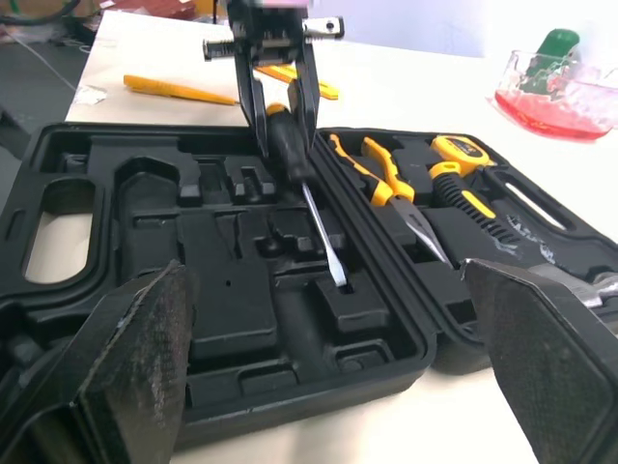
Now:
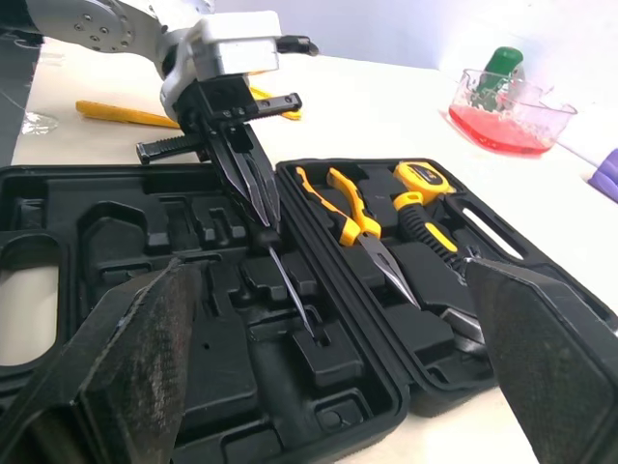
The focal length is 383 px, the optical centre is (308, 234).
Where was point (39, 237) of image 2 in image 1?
[79, 181]
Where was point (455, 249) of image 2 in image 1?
[493, 216]
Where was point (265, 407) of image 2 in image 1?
[284, 348]
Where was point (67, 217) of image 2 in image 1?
[106, 167]
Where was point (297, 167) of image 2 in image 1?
[331, 134]
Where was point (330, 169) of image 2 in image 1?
[365, 138]
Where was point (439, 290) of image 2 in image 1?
[474, 252]
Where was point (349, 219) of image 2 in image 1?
[381, 182]
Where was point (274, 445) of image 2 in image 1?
[292, 382]
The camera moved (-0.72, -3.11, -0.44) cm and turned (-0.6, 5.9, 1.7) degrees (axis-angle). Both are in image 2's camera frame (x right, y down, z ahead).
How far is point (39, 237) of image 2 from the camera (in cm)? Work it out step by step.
Match in image 1: (79, 181)
Lens distortion: small
With the camera's turn undone = (79, 181) rotated by (0.6, -5.9, -1.7) degrees = (20, 181)
Parallax in y = 181 - 237 = -56 px
Pixels from centre = 181 - 234 = -53 px
Depth = (focal length * move down - pixels from centre * move ahead) / parallax = (383 * (-3.11) - (-53) * (-0.44)) / (-56) = (-1191.13 - 23.32) / (-56) = -1214.45 / (-56) = 21.7 cm
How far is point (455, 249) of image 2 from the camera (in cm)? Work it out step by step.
Match in image 1: (493, 216)
Lens distortion: small
With the camera's turn undone = (493, 216) rotated by (0.6, -5.9, -1.7) degrees = (446, 208)
Parallax in y = 208 - 249 = -41 px
Pixels from centre = 208 - 234 = -26 px
Depth = (focal length * move down - pixels from centre * move ahead) / parallax = (383 * (-3.11) - (-26) * (-0.44)) / (-41) = (-1191.13 - 11.44) / (-41) = -1202.57 / (-41) = 29.3 cm
